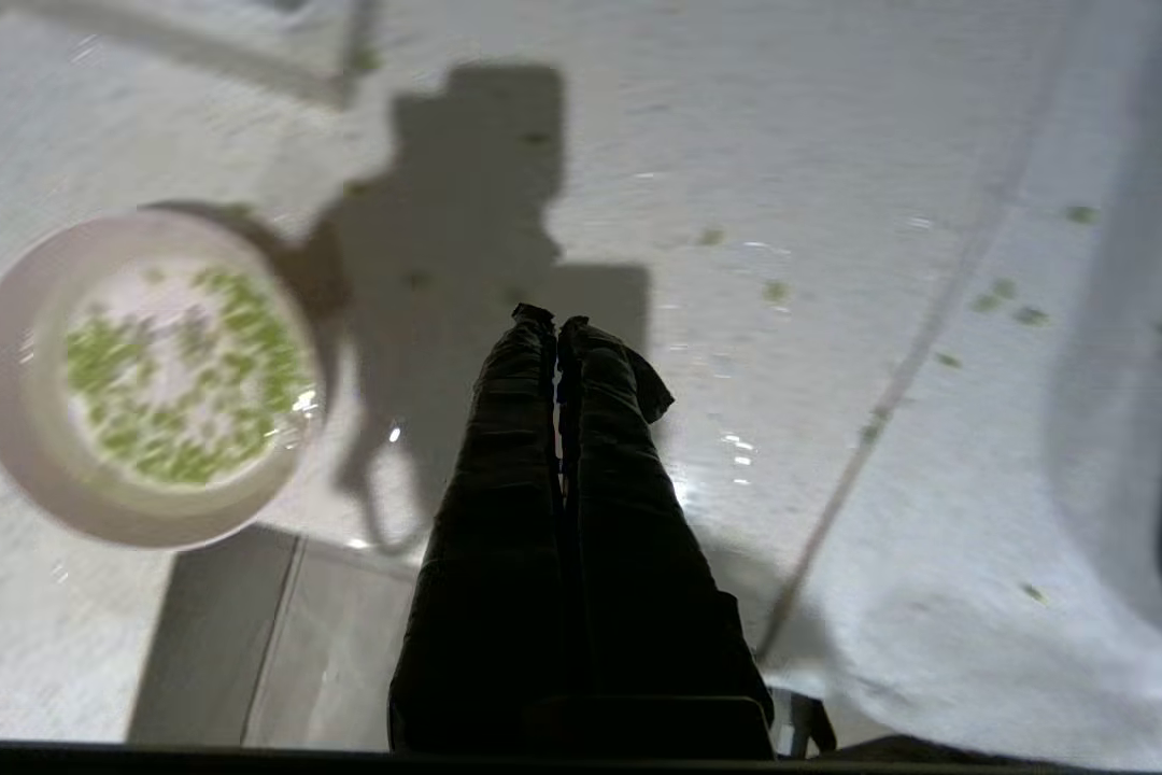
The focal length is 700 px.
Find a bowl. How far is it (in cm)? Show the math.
Location: (146, 376)
Edge pixels: (100, 218), (193, 546)
Size in pixels = √((193 − 100)² + (546 − 218)²) = 341 px
Physical size ≈ 12.6 cm
Depth = focal length × physical size ÷ size in pixels = 700 × 12.6 ÷ 341 = 25.9 cm
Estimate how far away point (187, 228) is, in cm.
25.7
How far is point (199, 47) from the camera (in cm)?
26.4
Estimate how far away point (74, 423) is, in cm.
28.0
